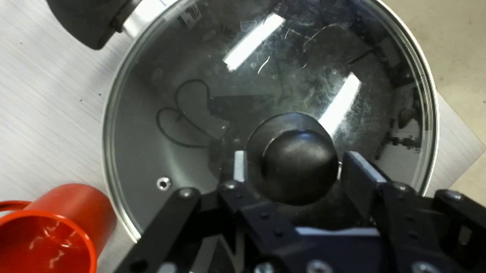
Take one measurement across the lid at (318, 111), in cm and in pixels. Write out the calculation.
Real size ≈ 23.9 cm
Opposite edges: (104, 120), (435, 107)
Apparent size = √((435 − 104)² + (120 − 107)²) = 331 px
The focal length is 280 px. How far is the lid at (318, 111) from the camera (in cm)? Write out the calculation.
Distance = focal length × real size / apparent size = 280 × 23.9 / 331 = 20.2 cm
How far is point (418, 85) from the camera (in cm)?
20.6
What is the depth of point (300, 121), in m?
0.173
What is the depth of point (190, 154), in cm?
20.7
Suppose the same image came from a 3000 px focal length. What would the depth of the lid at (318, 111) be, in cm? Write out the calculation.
Distance = focal length × real size / apparent size = 3000 × 23.9 / 331 = 216.6 cm
